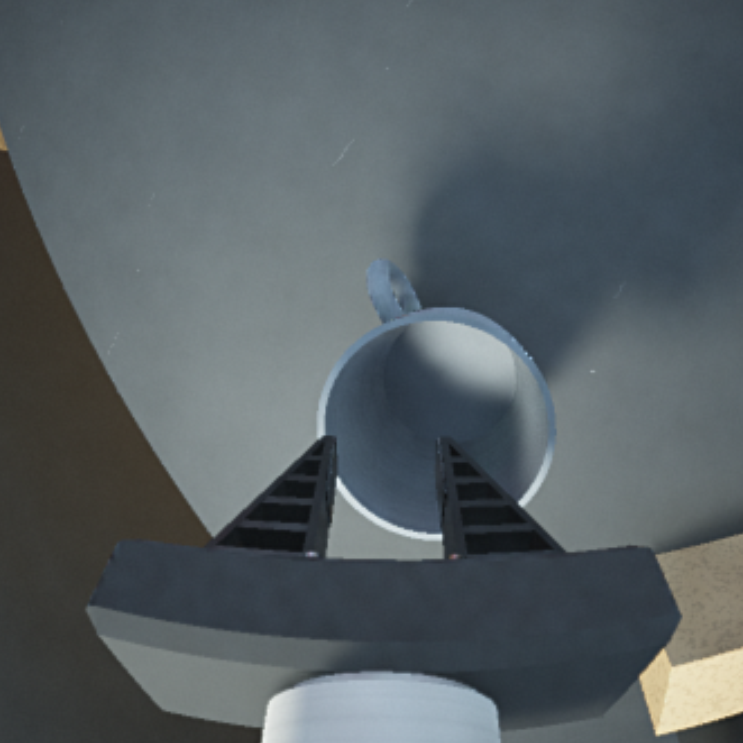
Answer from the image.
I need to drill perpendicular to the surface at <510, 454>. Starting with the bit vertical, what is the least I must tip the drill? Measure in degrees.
87°
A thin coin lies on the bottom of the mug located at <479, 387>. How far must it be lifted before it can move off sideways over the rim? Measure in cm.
10.0 centimeters
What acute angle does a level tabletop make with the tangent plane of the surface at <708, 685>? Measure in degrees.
0°
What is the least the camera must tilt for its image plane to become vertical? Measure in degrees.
73°
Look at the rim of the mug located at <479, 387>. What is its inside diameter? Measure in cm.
9.1 centimeters
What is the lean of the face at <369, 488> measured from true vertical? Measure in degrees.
2°
